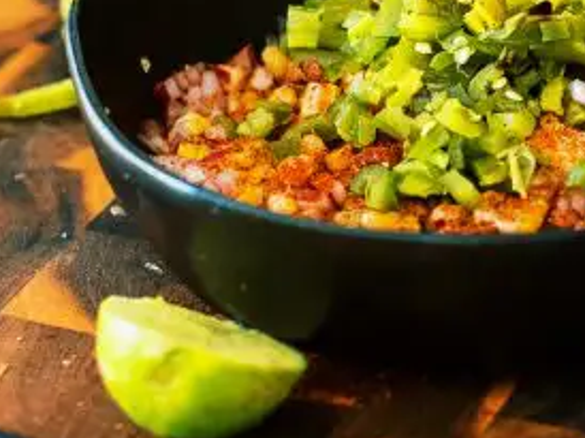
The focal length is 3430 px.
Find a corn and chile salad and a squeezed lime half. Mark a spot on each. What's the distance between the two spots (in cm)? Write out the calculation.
Corn and chile salad: at (519, 92), depth ≈ 87.6 cm
Squeezed lime half: at (188, 368), depth ≈ 79.7 cm
Difference in the image plane ≈ 9.7 cm
Depth difference = 87.6 − 79.7 = 7.9 cm
Straight-line distance = √(difference in the image plane² + depth difference²) = √(9.7² + 7.9²) = 12.5 cm
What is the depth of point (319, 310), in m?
0.817
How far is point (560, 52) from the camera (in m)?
0.885
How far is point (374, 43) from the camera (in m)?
0.901
